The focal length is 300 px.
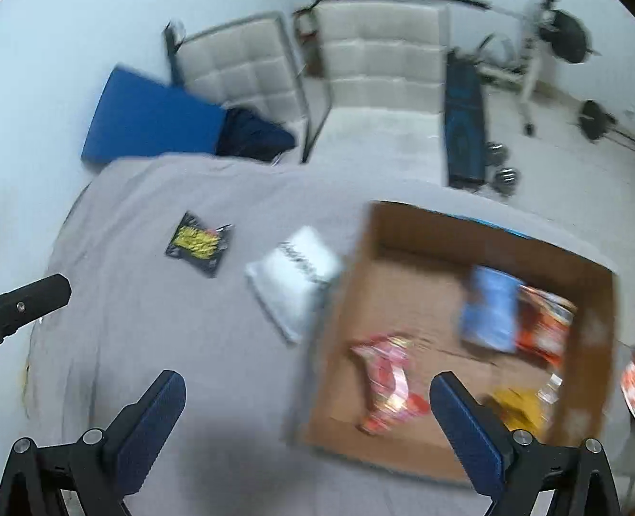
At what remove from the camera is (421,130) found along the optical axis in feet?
2.847

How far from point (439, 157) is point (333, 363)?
29.08 inches

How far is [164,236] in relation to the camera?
18.83 inches

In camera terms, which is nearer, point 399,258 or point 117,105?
point 399,258

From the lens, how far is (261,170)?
0.488 meters

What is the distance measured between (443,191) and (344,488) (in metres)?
0.436

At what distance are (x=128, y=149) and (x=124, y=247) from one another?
383mm

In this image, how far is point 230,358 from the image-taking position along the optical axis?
1.222ft

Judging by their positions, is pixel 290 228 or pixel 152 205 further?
pixel 152 205

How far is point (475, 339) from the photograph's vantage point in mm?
303

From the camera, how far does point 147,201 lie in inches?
20.56

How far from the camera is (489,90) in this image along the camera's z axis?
148.8cm

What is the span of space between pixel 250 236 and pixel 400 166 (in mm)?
563

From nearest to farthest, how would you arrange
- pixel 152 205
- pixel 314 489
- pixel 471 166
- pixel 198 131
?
pixel 314 489
pixel 152 205
pixel 198 131
pixel 471 166

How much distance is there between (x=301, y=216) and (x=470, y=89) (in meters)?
1.492

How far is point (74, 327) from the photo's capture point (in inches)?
17.37

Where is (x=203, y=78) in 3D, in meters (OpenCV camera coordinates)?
(-0.380, -0.632, 0.831)

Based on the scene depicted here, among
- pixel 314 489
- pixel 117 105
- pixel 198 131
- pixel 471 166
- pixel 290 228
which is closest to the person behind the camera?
pixel 314 489

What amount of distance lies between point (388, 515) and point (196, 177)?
0.630 metres

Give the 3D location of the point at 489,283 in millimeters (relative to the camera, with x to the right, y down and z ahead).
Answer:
(206, 26, 308)

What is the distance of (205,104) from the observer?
2.835 ft

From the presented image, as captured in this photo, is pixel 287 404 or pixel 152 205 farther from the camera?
pixel 152 205

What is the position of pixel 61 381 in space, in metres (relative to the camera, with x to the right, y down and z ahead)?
(-0.532, 0.240, 0.396)
